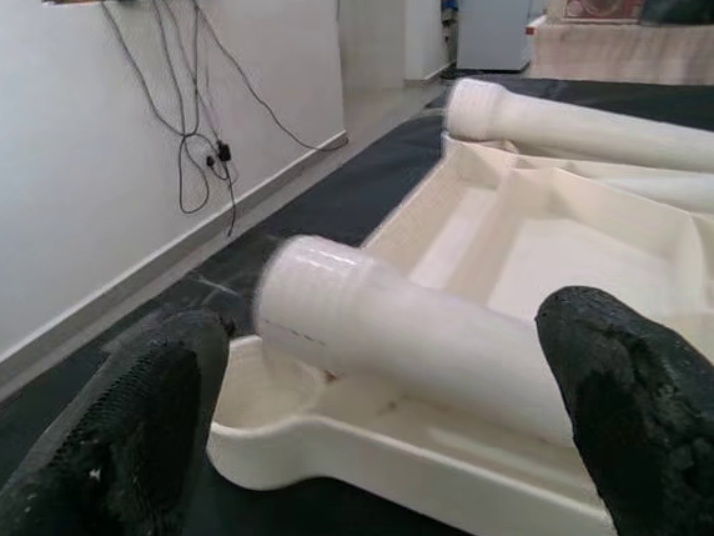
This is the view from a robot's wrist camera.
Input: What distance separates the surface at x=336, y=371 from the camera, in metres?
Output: ~0.183 metres
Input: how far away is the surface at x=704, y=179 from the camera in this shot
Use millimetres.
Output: ~284 millimetres
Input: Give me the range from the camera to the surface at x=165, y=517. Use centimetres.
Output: ~7.0 centimetres
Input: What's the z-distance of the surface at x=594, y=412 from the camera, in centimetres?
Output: ~8.0 centimetres
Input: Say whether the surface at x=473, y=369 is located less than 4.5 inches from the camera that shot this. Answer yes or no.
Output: no
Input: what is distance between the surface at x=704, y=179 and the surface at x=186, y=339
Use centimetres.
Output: ~30.3 centimetres
